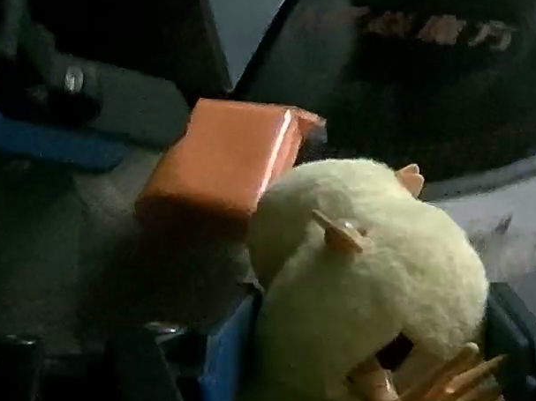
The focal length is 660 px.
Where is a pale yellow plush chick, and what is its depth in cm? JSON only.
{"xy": [411, 276], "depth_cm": 11.5}
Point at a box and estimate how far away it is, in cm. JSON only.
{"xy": [191, 13], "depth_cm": 25.9}
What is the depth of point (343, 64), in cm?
30.1
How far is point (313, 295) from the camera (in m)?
0.116
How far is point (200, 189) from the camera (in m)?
0.206
